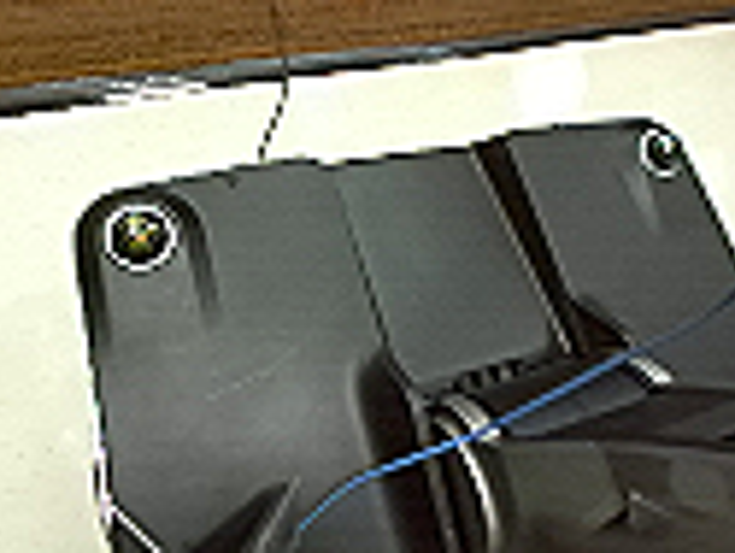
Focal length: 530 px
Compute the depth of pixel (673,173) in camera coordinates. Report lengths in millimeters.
about 598 mm
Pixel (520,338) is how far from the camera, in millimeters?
about 514 mm
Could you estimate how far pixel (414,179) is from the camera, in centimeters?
about 55.5 cm
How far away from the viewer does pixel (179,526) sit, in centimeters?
about 38.9 cm
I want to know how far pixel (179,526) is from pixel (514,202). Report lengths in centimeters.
about 42.4 cm
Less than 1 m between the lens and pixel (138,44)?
yes
